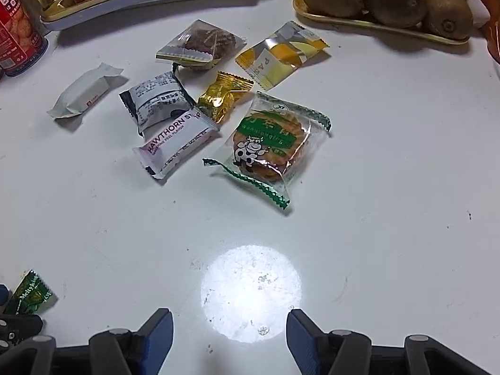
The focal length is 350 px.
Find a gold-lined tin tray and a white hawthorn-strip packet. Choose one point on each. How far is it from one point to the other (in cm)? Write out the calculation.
Gold-lined tin tray: pixel (298, 4), depth ≈ 30.9 cm
White hawthorn-strip packet: pixel (188, 132), depth ≈ 26.3 cm
Difference across the image ≈ 19.0 cm
Depth difference = 30.9 − 26.3 = 4.6 cm
Total distance = √(difference across the image² + depth difference²) = √(19.0² + 4.6²) = 19.5 cm
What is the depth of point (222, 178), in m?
0.259
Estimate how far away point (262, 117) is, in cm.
24.5
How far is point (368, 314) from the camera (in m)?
0.204
